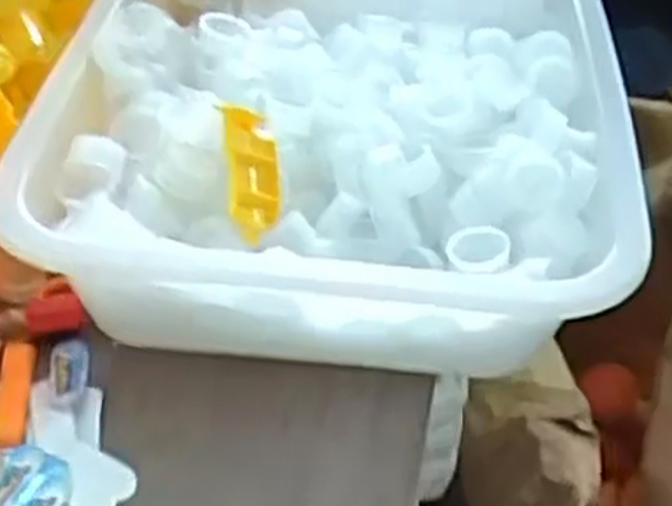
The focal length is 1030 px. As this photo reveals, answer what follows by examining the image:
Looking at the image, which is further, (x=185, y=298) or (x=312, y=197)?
(x=312, y=197)

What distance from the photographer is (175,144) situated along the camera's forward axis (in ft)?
1.718

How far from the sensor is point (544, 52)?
59.7cm

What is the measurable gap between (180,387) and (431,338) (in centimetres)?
12.4

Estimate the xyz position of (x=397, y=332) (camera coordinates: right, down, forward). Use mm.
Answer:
(27, 36, 463)

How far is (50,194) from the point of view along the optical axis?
48.3 cm

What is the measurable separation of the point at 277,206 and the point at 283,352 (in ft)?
0.243

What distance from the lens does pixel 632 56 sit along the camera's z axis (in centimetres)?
116.7

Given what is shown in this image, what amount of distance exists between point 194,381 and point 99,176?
11.2 centimetres

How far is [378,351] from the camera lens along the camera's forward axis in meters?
0.488

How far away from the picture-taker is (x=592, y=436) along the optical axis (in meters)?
0.676

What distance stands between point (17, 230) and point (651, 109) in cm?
55.9

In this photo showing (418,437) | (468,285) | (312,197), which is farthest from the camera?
(312,197)

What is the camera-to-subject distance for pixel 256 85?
568mm

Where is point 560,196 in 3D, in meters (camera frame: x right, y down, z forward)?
(0.112, -0.028, 0.514)

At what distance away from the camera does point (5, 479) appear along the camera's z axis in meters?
0.450

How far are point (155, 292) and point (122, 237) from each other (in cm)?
2.9

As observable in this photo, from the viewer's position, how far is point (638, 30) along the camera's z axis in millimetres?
1139

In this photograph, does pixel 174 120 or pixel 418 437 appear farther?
pixel 174 120

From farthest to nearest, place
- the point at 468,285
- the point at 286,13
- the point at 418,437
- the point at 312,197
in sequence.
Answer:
the point at 286,13 → the point at 312,197 → the point at 418,437 → the point at 468,285

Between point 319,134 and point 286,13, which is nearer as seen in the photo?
point 319,134

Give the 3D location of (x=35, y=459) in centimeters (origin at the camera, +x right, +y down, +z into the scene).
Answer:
(-13.0, 8.9, 45.4)

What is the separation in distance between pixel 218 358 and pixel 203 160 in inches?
3.90
